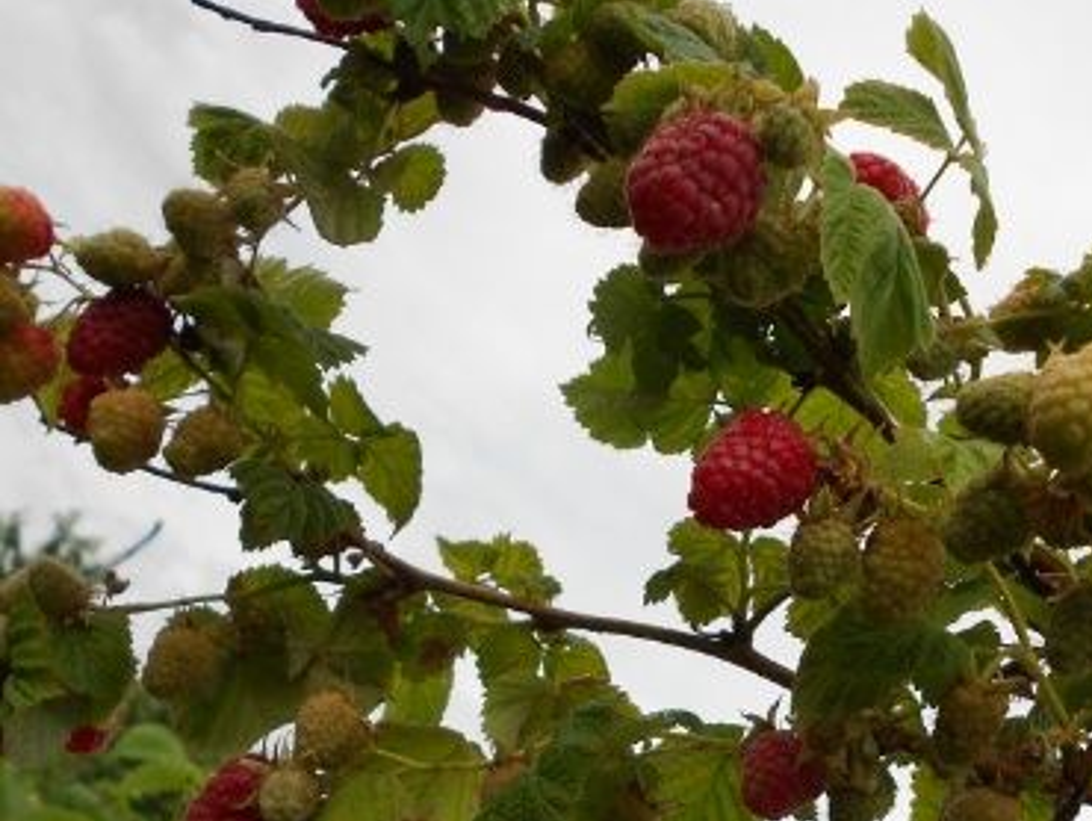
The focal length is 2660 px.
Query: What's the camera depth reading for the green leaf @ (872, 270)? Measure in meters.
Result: 0.366
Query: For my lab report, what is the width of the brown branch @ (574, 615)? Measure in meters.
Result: 0.003
